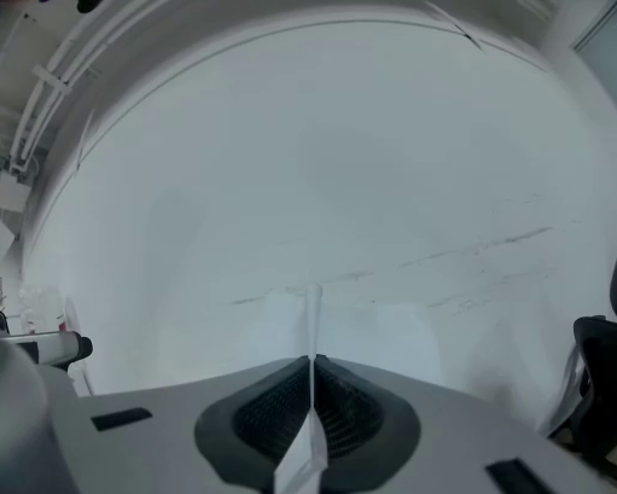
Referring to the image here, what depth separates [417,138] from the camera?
0.400 meters

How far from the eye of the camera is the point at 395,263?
14.45 inches

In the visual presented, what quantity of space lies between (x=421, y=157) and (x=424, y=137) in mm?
72

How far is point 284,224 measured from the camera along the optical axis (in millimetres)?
415

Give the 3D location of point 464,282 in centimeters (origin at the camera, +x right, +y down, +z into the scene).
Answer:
(36.1, 7.4, 33.6)

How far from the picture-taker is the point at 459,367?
0.995ft

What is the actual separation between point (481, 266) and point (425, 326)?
0.208 metres

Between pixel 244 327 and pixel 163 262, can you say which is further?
pixel 163 262

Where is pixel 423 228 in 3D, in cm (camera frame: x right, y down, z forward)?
(25.7, -4.5, 36.8)

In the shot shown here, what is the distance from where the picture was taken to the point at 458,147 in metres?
0.381

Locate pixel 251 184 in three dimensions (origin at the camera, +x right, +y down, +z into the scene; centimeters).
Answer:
(-14.3, -15.9, 44.3)

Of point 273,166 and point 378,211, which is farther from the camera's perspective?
point 273,166

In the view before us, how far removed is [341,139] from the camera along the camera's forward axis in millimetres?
427

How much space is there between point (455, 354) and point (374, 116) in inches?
25.24

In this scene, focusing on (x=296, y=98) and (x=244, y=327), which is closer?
(x=244, y=327)

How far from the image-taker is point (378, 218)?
15.21 inches

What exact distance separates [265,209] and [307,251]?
0.475 ft

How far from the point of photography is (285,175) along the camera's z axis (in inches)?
17.02

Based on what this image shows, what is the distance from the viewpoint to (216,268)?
0.425 meters

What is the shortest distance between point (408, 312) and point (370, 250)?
6.30 inches

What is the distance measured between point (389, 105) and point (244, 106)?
0.430 meters
